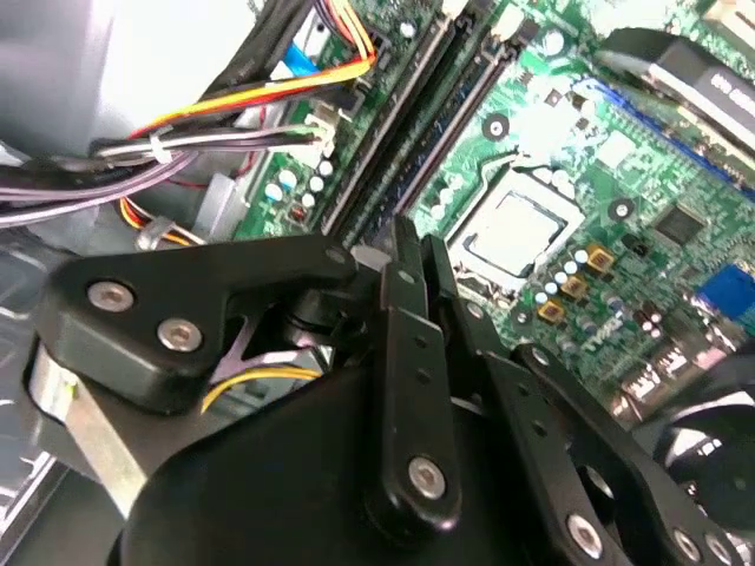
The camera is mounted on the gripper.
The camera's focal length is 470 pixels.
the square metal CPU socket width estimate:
59 mm.
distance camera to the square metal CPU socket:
227 mm.
